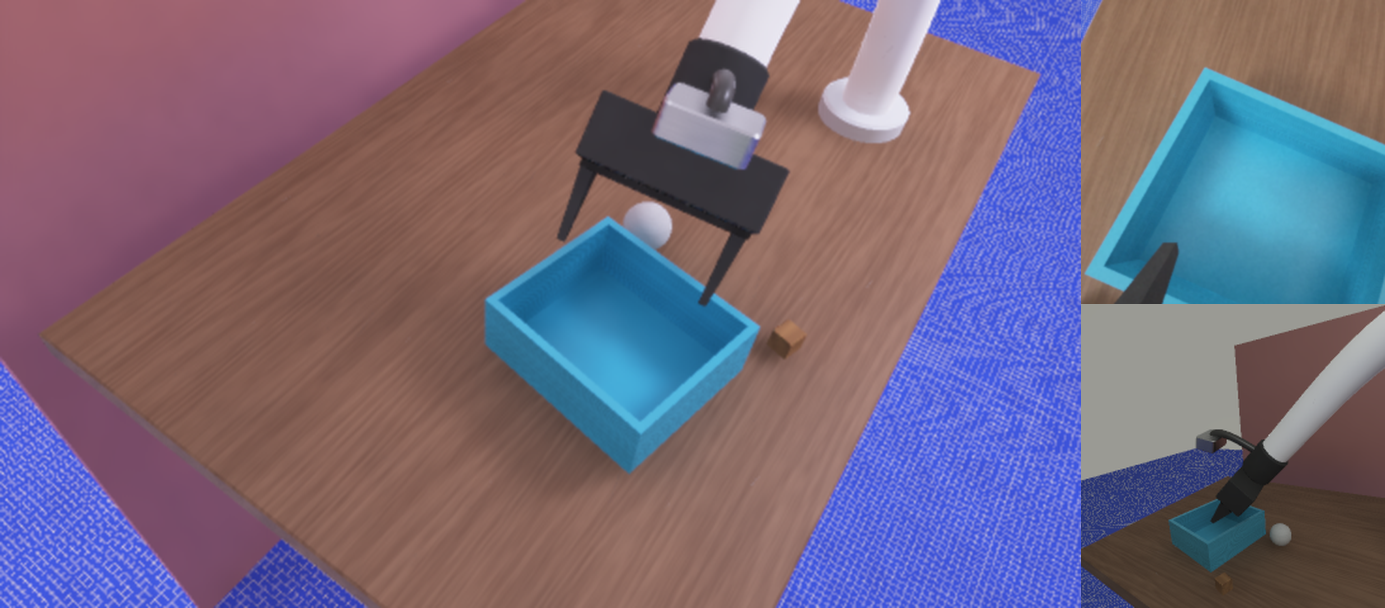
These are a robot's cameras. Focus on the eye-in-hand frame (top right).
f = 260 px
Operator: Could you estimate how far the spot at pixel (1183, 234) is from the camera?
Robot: 19.5 centimetres
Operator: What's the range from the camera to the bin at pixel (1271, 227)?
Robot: 19.5 centimetres
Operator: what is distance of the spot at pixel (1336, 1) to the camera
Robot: 26.9 centimetres
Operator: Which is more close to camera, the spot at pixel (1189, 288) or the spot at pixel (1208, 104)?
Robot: the spot at pixel (1189, 288)
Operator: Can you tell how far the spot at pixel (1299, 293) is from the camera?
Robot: 18.0 centimetres
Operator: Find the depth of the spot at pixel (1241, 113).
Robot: 19.9 centimetres
